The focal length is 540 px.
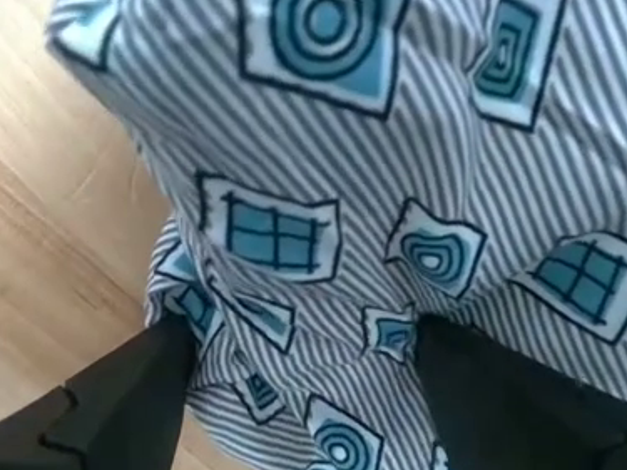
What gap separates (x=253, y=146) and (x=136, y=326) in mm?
42

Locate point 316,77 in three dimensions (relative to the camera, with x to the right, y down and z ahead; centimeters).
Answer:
(0.0, -2.0, 6.9)

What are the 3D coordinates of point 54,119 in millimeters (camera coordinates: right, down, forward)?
(-42, -19, 84)

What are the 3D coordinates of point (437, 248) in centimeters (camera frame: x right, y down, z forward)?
(1.8, 0.2, 8.5)

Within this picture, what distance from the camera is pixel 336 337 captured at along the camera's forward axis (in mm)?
97

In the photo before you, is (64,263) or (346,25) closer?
(346,25)

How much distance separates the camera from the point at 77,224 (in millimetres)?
87

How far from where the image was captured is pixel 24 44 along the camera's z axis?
83 mm

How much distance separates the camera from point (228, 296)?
9.1cm

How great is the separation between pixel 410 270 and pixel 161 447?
0.049 m

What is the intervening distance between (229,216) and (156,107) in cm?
1.9

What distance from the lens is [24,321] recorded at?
0.283 ft

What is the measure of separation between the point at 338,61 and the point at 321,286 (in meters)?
0.036

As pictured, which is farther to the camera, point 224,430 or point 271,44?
point 224,430

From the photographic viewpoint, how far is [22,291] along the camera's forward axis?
8.5cm

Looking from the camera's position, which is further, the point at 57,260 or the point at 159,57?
the point at 57,260

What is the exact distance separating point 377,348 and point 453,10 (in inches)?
2.27

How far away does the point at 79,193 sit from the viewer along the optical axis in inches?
3.41

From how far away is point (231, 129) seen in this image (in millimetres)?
71

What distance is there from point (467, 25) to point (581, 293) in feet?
0.156

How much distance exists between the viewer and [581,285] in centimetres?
9.1
